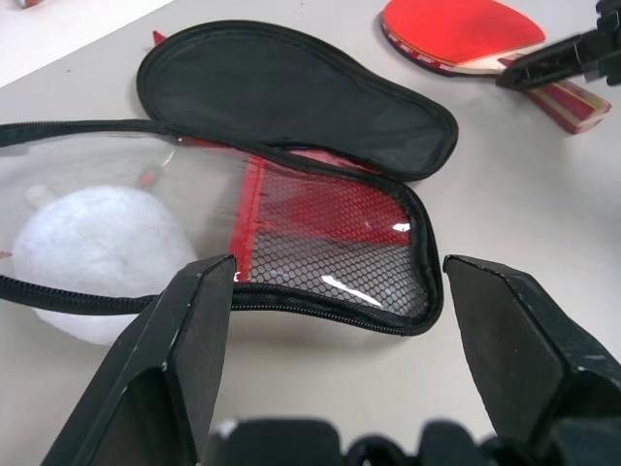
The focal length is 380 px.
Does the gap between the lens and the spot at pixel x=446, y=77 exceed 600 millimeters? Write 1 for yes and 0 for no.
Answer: 0
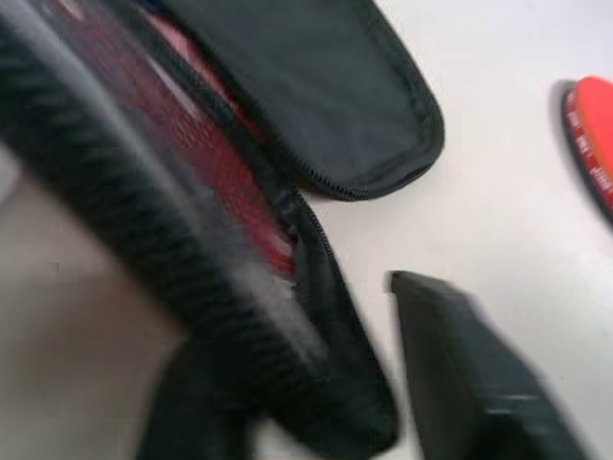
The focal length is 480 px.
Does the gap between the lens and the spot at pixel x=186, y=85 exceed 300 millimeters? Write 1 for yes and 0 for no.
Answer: 0
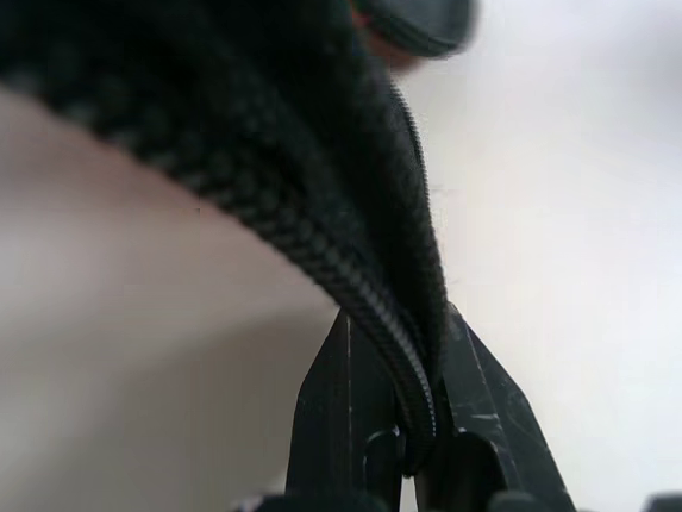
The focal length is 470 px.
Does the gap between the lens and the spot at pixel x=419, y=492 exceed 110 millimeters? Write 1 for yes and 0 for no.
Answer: 0
